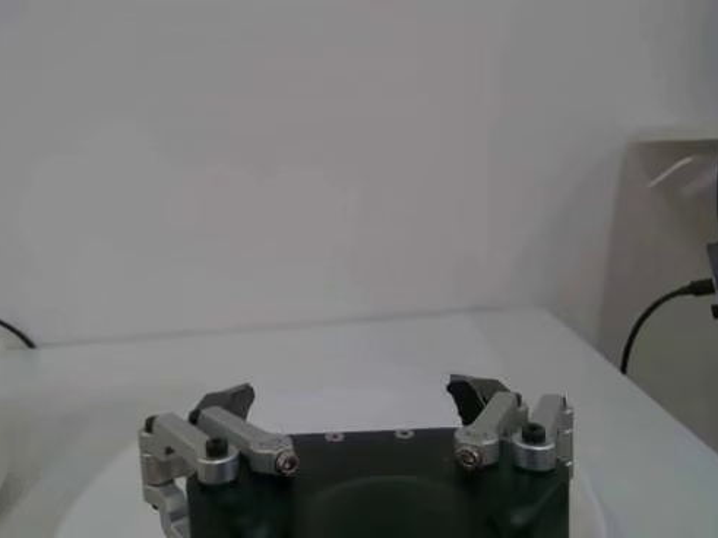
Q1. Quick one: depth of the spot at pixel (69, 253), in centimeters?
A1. 62.7 cm

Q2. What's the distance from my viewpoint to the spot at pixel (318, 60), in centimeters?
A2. 56.4 cm

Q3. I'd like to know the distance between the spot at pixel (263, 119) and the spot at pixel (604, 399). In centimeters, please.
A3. 46.6 cm

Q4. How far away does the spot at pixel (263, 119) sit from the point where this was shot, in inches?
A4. 22.9 in

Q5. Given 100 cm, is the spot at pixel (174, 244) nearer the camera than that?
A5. yes

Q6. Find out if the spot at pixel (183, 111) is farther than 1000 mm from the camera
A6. no

